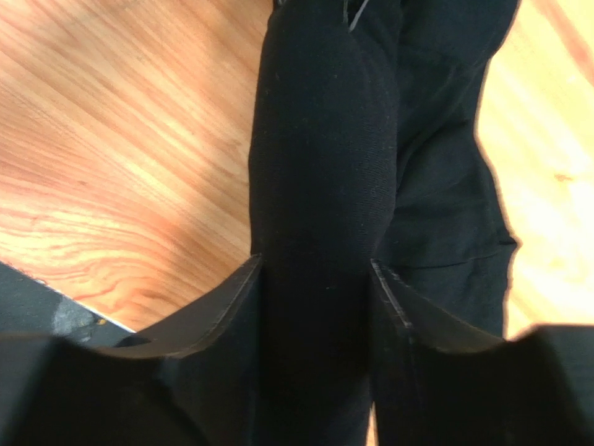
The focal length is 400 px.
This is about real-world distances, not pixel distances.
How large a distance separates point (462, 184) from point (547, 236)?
83 millimetres

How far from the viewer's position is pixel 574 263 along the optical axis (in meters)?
0.250

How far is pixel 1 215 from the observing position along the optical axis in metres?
0.149

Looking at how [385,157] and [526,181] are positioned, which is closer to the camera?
[385,157]

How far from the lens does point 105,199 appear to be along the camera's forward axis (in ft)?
0.524

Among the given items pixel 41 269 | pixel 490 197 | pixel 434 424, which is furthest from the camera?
pixel 490 197

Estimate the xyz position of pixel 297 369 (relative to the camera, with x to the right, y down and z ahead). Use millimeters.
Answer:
(0, 45, 123)

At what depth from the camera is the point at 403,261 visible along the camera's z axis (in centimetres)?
19.4

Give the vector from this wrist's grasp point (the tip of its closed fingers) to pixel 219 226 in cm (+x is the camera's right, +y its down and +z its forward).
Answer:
(-3.9, -1.5, 2.6)

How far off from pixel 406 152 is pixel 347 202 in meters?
0.078

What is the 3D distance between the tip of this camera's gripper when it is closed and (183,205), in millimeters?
62

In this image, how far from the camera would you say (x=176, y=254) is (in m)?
0.171

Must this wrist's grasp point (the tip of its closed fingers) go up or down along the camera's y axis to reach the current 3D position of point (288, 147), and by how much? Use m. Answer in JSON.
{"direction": "up", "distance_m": 0.041}

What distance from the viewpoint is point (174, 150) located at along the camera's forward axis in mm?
166

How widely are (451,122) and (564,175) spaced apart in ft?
0.325

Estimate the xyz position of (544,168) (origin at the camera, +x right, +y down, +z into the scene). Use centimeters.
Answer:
(14.9, -3.3, 23.2)

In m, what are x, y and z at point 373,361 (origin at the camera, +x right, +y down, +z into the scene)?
(0.024, 0.044, 0.126)

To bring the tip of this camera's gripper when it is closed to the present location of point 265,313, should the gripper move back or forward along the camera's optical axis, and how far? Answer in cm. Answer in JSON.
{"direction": "back", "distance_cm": 2.2}

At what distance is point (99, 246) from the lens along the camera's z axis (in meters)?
0.161

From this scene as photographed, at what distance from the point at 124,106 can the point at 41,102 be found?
0.028 meters

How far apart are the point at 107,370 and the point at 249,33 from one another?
158mm

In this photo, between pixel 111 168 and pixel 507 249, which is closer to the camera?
pixel 111 168

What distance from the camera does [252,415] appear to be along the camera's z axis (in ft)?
0.411

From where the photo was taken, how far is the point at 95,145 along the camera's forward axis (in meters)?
0.157

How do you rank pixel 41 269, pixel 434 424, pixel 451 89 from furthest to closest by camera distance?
1. pixel 451 89
2. pixel 41 269
3. pixel 434 424

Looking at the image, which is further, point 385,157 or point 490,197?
point 490,197

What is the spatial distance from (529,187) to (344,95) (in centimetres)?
16.1
